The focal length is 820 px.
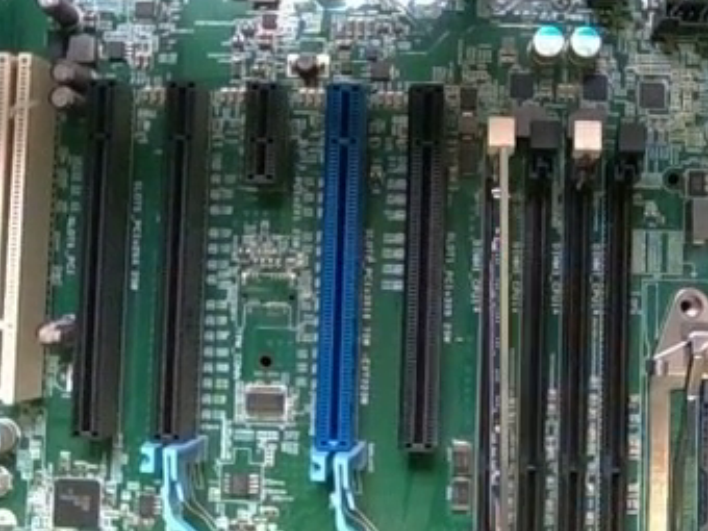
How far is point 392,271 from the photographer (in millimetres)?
210

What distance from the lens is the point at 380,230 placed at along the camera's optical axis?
21.1cm

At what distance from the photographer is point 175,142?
211 millimetres

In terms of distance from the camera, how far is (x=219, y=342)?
21.6cm

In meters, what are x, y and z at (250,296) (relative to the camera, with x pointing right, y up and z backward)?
(-0.026, -0.008, -0.215)

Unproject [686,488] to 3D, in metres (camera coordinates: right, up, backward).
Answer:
(0.083, -0.056, -0.198)

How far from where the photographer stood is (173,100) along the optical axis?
0.693ft

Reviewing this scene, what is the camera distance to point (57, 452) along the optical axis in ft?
0.720

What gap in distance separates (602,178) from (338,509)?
10.4 centimetres

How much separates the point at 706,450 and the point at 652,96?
9.1 centimetres

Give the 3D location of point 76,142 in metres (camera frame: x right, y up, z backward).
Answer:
(-0.072, 0.032, -0.222)

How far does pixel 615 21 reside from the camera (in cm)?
20.6

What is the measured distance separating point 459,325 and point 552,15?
0.084 metres

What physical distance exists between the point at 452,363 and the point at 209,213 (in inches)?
2.91

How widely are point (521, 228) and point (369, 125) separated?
0.047m

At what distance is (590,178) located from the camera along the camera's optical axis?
19.6 cm

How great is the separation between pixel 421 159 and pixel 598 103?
4.8 centimetres

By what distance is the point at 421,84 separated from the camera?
20.5 centimetres
